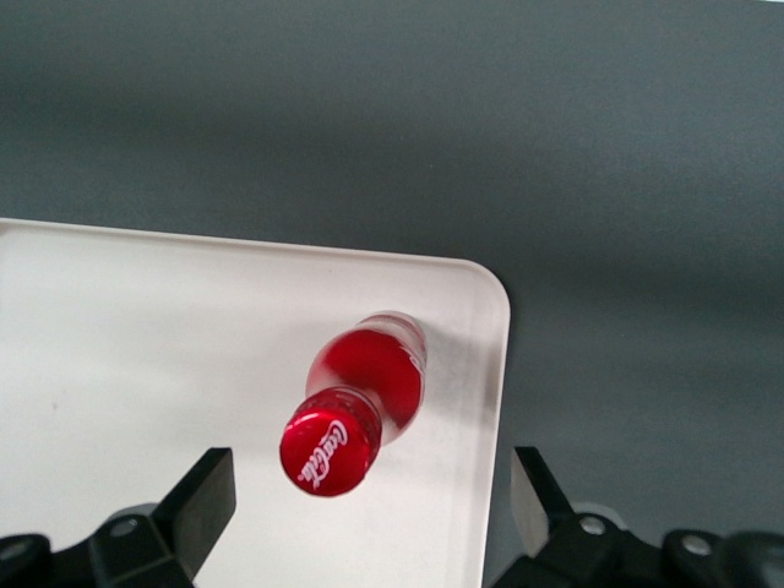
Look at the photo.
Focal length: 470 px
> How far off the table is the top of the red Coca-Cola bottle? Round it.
around 0.18 meters
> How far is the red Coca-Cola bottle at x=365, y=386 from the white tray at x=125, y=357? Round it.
around 0.23 meters
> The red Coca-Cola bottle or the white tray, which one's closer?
the red Coca-Cola bottle
